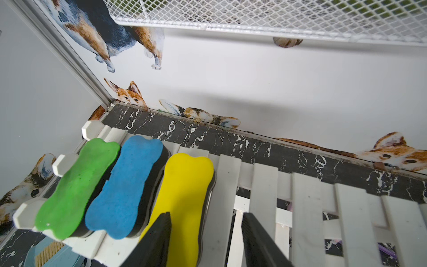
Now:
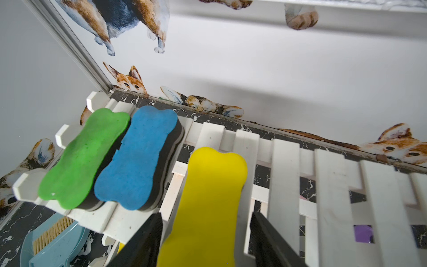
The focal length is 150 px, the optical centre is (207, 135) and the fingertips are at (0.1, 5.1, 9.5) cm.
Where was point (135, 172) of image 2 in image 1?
[122, 201]
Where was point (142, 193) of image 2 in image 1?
[127, 222]
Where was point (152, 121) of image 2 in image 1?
[140, 151]
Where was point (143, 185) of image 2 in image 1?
[129, 214]
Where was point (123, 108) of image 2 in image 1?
[115, 135]
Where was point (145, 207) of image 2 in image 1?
[132, 235]
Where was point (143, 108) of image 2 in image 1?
[133, 137]
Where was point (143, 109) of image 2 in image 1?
[132, 139]
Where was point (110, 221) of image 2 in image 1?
[101, 246]
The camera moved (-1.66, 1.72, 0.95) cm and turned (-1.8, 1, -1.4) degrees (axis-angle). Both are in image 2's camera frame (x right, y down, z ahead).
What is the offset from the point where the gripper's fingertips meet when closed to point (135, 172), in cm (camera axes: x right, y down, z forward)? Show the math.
Match in image 1: (122, 201)
Lens distortion: small, but non-square pixels can throw off triangulation
Depth ≈ 9.8 cm
Right of the camera ≈ -4.7 cm
Down from the camera ≈ 2.2 cm
Offset = (right, down, depth) − fingertips = (-4.7, 2.2, 9.8) − (0.1, 5.1, 9.5) = (-4.8, -2.9, 0.3) cm
Would closing now pinch that exact spot? no
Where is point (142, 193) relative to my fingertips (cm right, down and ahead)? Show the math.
Match in image 1: (127, 222)
Lens distortion: small, but non-square pixels can throw off triangulation
Depth ≈ 9.2 cm
Right of the camera ≈ -4.0 cm
Down from the camera ≈ 3.3 cm
Offset = (right, down, depth) − fingertips = (-4.0, 3.3, 9.2) − (0.1, 5.1, 9.5) = (-4.1, -1.8, -0.3) cm
Would closing now pinch that exact spot? maybe
